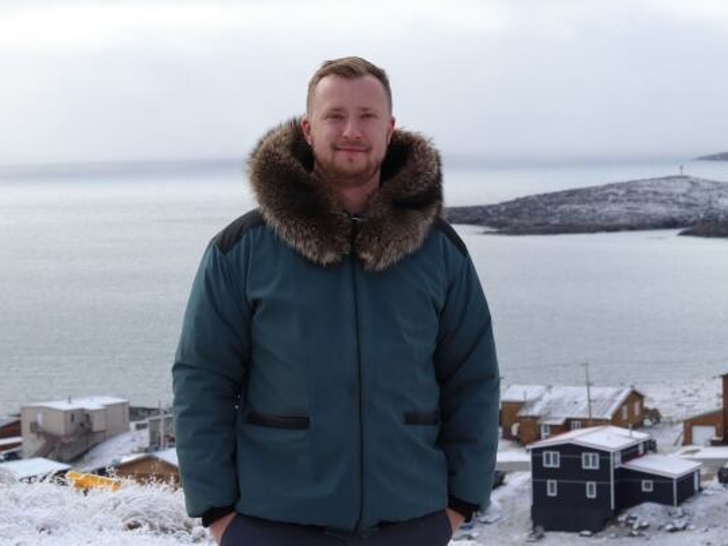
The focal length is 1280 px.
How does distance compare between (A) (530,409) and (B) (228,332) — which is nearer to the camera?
(B) (228,332)

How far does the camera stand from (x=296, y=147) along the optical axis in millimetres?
2265

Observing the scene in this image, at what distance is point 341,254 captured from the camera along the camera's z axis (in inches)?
83.3

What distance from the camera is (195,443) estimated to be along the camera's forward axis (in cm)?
211

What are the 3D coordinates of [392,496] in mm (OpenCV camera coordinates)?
(47, 376, 2139)

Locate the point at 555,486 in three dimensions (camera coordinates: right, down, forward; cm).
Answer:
(284, 317, 1900)

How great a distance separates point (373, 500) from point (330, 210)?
491 millimetres

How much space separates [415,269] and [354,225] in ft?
0.42

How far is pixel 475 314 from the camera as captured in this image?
7.33ft

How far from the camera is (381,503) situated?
213 centimetres

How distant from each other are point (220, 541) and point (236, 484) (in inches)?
4.4

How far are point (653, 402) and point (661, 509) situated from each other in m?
12.1

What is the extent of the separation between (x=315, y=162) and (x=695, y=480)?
17791 mm

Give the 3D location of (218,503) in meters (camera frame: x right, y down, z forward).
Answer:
(-0.24, 0.39, 2.13)

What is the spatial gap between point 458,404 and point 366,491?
0.24 metres

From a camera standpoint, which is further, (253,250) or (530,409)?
(530,409)

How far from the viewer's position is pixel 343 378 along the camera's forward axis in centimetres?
209

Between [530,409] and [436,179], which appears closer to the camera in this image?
[436,179]

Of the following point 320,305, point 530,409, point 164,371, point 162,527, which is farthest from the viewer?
point 164,371

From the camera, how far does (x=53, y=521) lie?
13.8 feet

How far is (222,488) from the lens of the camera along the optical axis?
2124mm

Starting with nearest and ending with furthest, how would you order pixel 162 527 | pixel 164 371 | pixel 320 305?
1. pixel 320 305
2. pixel 162 527
3. pixel 164 371

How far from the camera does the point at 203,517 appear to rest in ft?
7.07
